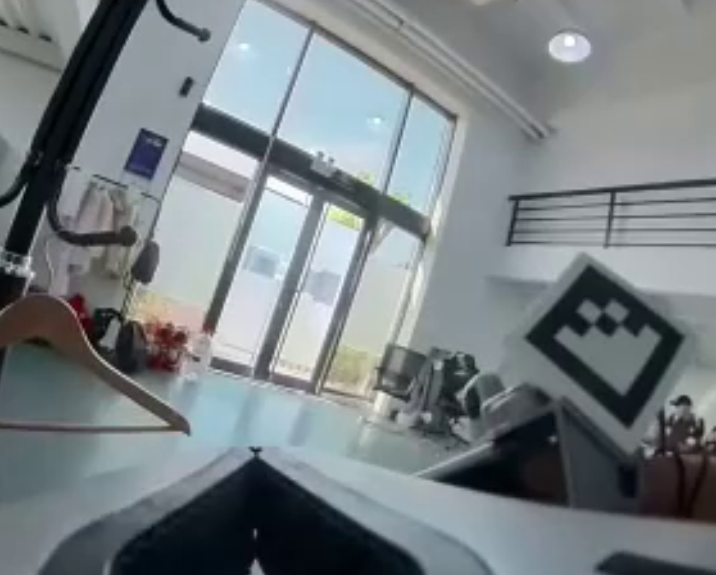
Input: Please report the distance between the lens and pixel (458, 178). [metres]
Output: approx. 5.495 metres
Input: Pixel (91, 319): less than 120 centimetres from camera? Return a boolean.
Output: false
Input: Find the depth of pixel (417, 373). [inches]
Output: approx. 203.0 inches
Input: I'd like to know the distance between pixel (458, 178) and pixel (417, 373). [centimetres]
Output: approx. 273.0 centimetres
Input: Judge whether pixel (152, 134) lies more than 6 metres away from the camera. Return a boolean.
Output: false
